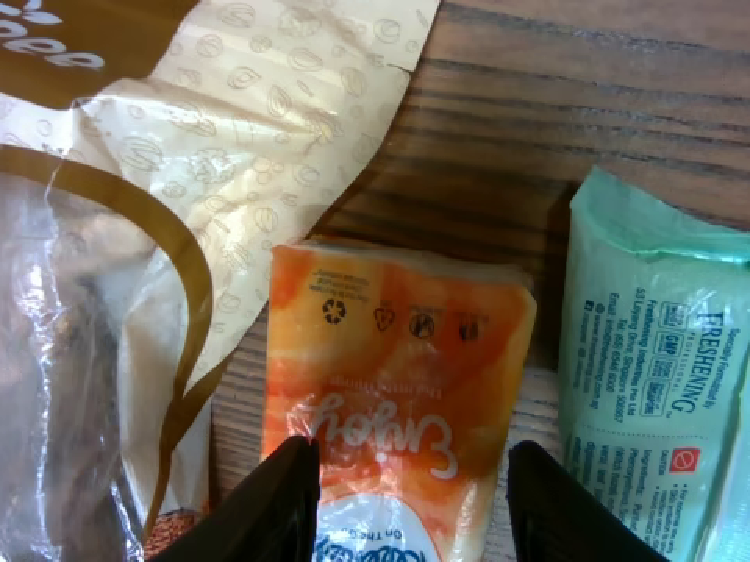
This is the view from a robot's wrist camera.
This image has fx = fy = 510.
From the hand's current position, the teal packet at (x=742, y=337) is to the right.
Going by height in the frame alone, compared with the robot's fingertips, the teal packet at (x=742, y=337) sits higher.
